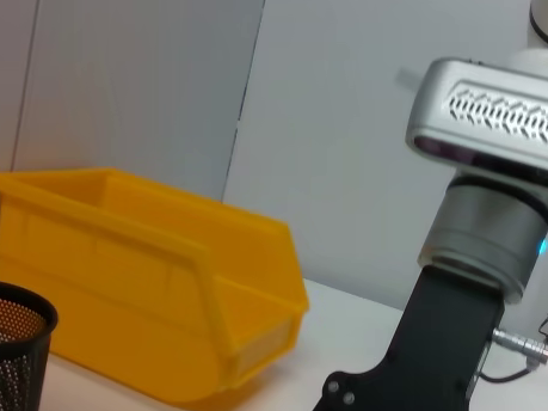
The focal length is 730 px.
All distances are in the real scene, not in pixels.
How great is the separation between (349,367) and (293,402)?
104mm

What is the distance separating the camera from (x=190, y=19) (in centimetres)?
73.4

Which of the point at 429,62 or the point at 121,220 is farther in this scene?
the point at 429,62

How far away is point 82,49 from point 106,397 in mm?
276

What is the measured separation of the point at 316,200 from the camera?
2.922 ft

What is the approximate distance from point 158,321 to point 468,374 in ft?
0.75

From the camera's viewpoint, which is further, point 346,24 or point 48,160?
point 346,24

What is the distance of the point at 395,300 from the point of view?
86.7 cm

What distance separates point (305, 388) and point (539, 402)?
9.09 inches

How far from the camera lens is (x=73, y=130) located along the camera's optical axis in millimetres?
609

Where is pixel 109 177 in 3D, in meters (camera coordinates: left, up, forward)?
(0.145, 0.025, 0.641)

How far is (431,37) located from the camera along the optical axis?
0.82m

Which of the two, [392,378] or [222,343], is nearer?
[392,378]

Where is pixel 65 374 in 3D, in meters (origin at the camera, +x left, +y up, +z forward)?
(0.146, -0.118, 0.514)

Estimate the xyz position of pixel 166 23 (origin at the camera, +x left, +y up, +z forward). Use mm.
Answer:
(102, 174, 695)

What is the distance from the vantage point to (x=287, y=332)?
566 millimetres

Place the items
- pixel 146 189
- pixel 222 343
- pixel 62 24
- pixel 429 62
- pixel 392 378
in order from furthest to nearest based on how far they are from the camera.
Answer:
pixel 429 62, pixel 146 189, pixel 62 24, pixel 222 343, pixel 392 378

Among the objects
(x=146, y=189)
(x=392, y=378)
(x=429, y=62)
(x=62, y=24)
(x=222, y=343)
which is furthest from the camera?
(x=429, y=62)

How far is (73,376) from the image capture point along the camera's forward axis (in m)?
0.51

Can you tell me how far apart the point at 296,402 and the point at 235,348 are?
0.349 feet

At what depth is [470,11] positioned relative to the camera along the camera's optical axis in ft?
2.64

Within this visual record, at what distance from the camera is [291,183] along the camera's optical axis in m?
0.90

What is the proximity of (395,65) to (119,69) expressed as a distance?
0.34m
